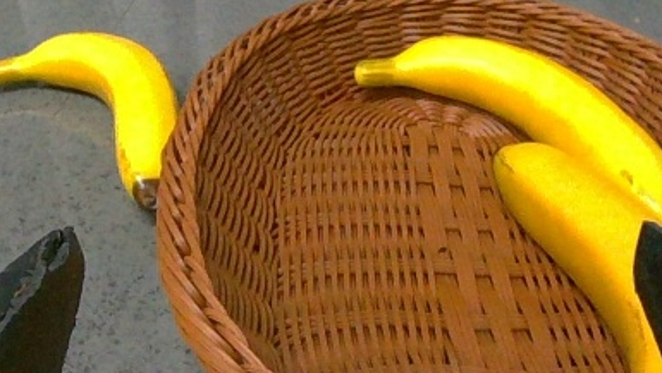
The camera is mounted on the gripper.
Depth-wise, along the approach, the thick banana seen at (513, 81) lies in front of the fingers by 0.251 metres.
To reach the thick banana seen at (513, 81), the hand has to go right.
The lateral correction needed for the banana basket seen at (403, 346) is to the right.
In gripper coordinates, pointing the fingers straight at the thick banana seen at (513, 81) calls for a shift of 0.117 metres right and 0.114 metres down.
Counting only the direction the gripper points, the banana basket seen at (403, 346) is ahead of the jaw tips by 0.103 metres.
